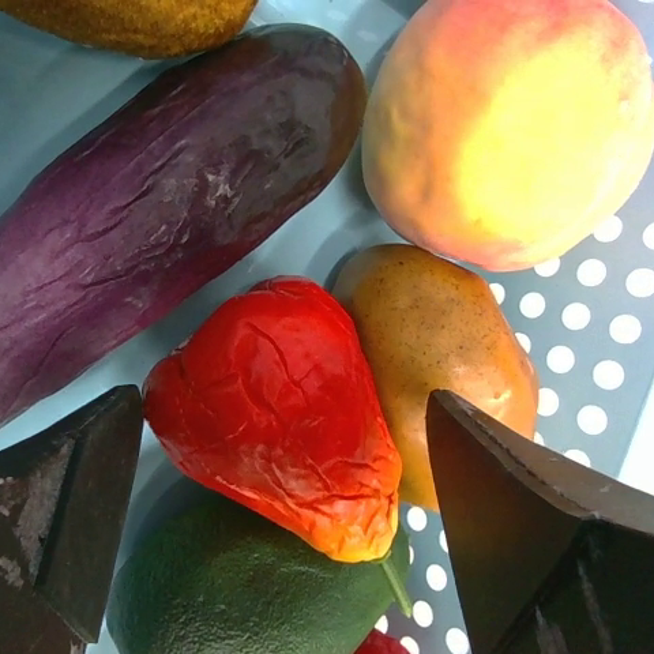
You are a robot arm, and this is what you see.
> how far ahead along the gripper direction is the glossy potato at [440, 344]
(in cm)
The glossy potato at [440, 344]: 1.6 cm.
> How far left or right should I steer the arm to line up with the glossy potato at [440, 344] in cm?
4.3 cm right.
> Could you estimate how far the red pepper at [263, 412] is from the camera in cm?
Approximately 12.8 cm.
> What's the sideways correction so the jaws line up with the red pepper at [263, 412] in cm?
Approximately 0.3 cm left.
